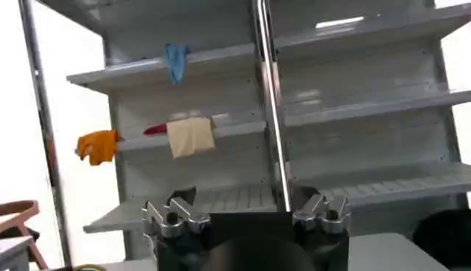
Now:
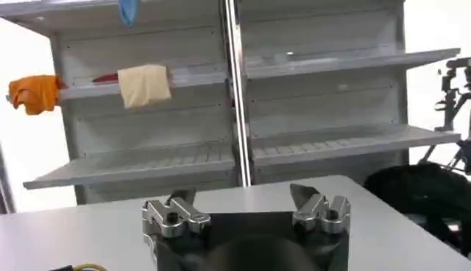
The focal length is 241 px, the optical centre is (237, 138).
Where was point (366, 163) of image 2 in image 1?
[416, 205]
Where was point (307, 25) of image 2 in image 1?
[341, 68]
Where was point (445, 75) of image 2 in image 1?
out of view
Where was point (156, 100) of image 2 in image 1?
[201, 149]
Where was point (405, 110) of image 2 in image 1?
[456, 146]
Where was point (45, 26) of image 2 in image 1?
[106, 86]
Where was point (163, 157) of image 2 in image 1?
[205, 201]
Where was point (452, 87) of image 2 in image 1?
out of view
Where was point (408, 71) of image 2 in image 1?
[453, 106]
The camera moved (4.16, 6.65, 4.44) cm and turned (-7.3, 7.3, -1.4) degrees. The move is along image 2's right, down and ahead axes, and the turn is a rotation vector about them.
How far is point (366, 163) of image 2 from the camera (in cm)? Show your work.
Match in image 1: (416, 205)
Lens distortion: small
With the camera's turn undone = (416, 205) rotated by (7.3, -7.3, 1.4) degrees = (367, 172)
Parallax in y = 172 - 163 = 9 px, too small to triangulate
Estimated depth ≈ 143.3 cm
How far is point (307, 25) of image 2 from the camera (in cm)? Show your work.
Match in image 1: (341, 68)
Lens distortion: small
With the camera's turn undone = (341, 68) rotated by (7.3, -7.3, 1.4) degrees = (312, 40)
Parallax in y = 40 - 25 = 15 px
Pixels from centre = 40 - 138 = -98 px
Depth = (focal length × move down - pixels from centre × move ahead) / parallax = (241 × 6.65 - (-98) × 4.44) / 15 = (1602.65 - (-435.12)) / 15 = 2037.77 / 15 = 135.9 cm
